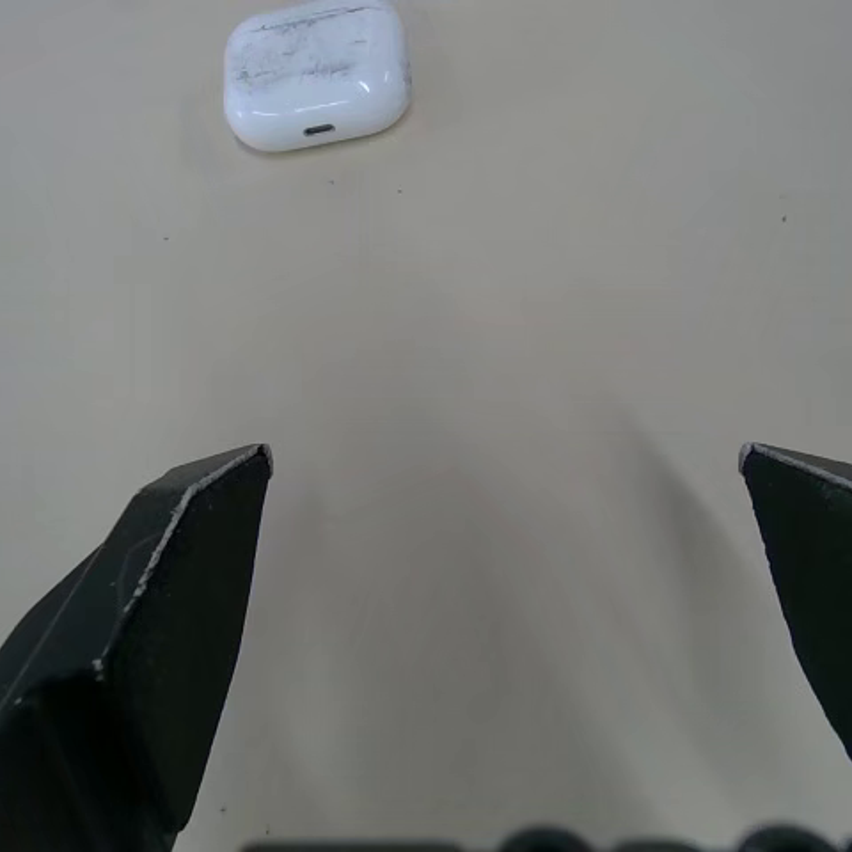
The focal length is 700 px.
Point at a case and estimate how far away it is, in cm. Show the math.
Pixel: (318, 75)
Edges: (224, 84), (408, 63)
Span in pixels = sqrt((408 - 224)^2 + (84 - 63)^2) = 185 px
Actual span ≈ 4.9 cm
Distance from the camera = focal length * actual span / span in pixels = 700 * 4.9 / 185 = 18.5 cm
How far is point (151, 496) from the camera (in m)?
0.075
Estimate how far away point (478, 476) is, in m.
0.139
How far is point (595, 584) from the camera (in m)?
0.127
